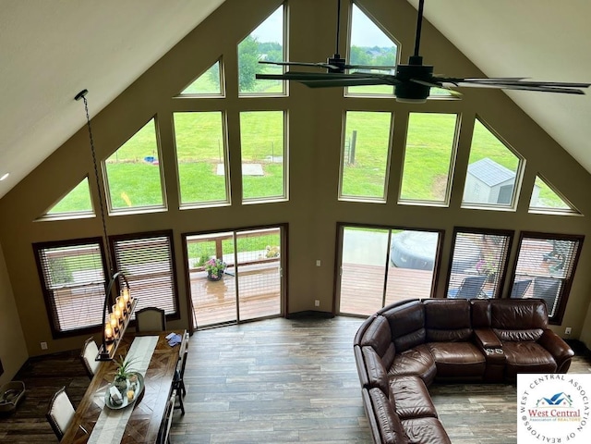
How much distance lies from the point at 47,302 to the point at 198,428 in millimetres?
3250

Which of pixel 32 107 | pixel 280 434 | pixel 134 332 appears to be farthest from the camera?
pixel 134 332

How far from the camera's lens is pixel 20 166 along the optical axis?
5270 mm

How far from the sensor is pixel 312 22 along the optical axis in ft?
21.5

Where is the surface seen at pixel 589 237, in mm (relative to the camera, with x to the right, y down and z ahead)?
(4975, 258, 7047)

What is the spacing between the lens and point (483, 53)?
5781 mm

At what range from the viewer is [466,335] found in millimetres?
6898

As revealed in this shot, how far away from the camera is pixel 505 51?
5098mm

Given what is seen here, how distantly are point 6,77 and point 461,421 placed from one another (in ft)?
21.1

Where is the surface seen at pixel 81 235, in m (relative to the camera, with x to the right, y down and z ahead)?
(-3.39, 0.21, 6.61)

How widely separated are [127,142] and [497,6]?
5.29m

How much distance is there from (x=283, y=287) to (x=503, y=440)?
4.25 meters

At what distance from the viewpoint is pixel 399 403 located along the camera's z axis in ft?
18.1

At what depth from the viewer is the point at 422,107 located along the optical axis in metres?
6.81

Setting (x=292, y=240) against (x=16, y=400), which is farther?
(x=292, y=240)

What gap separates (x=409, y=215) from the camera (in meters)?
7.41

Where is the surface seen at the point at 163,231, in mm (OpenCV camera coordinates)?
(-2210, 163, 6996)

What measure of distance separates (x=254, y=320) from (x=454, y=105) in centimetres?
525

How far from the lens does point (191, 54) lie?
6.34 m

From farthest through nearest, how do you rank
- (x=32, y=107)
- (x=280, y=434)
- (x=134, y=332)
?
(x=134, y=332) → (x=280, y=434) → (x=32, y=107)

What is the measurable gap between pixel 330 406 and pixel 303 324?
2.09 metres

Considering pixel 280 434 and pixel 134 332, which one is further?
pixel 134 332
